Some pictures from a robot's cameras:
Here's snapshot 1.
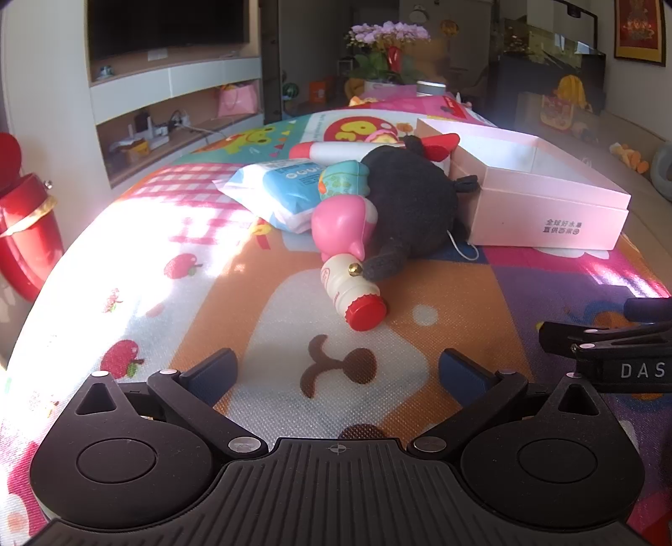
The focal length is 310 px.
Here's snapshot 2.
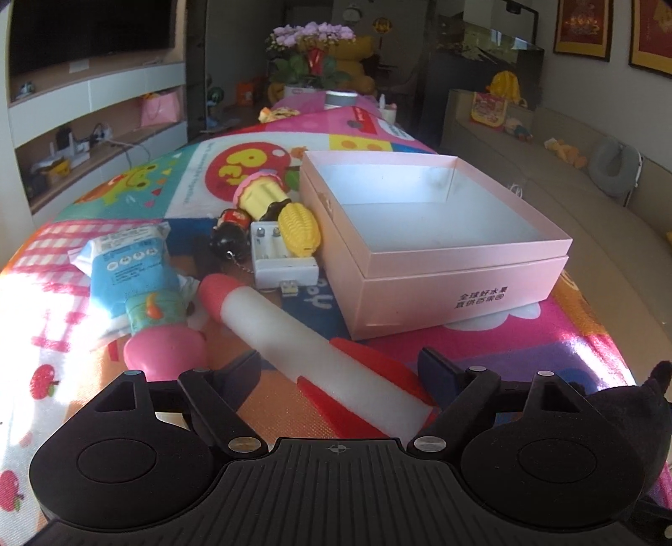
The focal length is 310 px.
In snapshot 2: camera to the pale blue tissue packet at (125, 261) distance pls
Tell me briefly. The depth is 18.3 centimetres.
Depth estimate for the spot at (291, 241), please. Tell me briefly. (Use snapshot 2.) Around 23.9 centimetres.
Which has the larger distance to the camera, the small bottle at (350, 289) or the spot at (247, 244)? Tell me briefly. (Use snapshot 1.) The spot at (247, 244).
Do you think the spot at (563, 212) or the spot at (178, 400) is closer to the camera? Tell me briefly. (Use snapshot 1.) The nearer one is the spot at (178, 400).
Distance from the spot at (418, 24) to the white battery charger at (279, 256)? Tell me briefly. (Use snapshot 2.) Best guess: 541.5 centimetres.
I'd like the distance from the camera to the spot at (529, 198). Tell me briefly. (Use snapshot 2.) 99.7 centimetres.
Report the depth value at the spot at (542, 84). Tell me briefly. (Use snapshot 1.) 161.0 centimetres.
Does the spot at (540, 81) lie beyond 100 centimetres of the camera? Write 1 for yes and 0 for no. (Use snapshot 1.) 1
